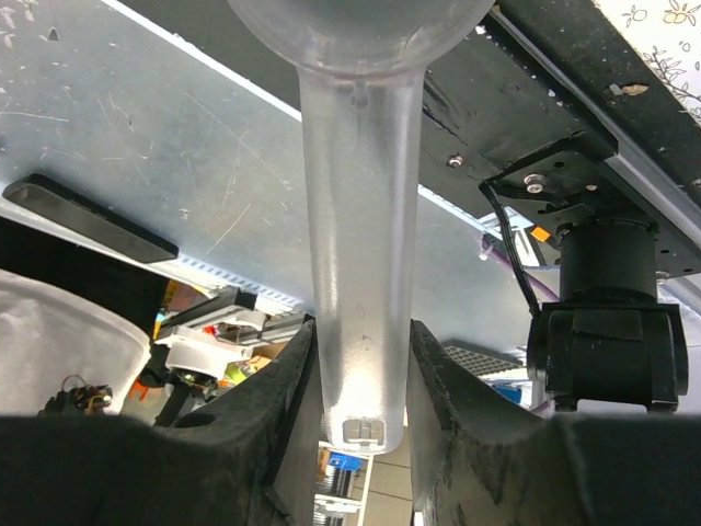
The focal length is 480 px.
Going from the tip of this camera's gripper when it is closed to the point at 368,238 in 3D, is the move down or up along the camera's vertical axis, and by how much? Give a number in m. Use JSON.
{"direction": "up", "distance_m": 0.025}

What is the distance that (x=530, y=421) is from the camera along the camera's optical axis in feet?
0.221

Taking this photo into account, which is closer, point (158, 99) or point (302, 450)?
point (302, 450)

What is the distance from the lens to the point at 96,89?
32.4 centimetres

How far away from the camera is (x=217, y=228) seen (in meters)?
0.495

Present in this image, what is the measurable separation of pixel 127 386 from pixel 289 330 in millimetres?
320

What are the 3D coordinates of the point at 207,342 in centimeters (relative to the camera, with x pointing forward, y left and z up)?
(87.9, 26.2, -14.6)

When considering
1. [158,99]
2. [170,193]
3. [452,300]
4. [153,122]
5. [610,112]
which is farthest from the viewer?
[452,300]

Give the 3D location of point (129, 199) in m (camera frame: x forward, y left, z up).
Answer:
(0.474, 0.217, 0.062)

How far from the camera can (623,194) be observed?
1.014ft

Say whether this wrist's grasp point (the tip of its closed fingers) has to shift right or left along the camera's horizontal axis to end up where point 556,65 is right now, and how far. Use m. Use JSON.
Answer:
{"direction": "right", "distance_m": 0.108}

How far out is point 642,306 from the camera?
26.8 cm

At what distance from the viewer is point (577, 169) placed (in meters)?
0.299

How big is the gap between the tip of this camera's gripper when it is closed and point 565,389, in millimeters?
167

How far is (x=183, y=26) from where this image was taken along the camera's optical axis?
0.848 ft

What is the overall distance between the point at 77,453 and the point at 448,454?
0.157 ft

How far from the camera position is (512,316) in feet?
1.867

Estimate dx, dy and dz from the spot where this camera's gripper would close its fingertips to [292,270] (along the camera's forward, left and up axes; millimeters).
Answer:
(411, 71, 12)

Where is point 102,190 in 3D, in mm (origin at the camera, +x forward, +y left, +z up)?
(465, 240, 70)

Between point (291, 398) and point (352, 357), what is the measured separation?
0.118 ft

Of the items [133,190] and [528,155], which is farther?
[133,190]

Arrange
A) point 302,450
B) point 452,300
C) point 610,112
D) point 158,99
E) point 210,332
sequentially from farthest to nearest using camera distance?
point 210,332
point 452,300
point 158,99
point 610,112
point 302,450

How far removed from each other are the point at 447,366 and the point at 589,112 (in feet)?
0.775

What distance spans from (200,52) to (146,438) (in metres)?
0.280

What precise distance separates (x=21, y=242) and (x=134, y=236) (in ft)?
1.277

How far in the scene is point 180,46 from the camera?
0.896 feet

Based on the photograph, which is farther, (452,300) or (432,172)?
(452,300)
